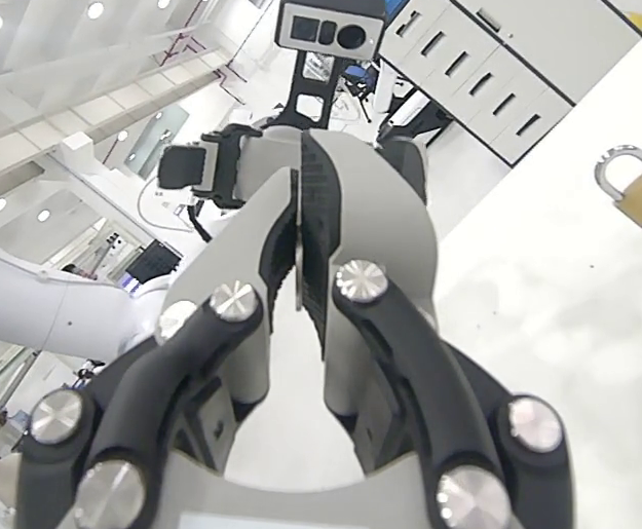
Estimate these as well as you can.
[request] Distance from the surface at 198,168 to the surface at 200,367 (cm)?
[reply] 21.2cm.
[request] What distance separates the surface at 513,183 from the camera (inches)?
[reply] 23.1in.
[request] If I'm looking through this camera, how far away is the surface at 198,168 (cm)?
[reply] 27.6cm.
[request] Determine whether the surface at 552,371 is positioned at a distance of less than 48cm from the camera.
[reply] Yes.
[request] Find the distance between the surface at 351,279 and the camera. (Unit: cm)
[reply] 9.0cm.
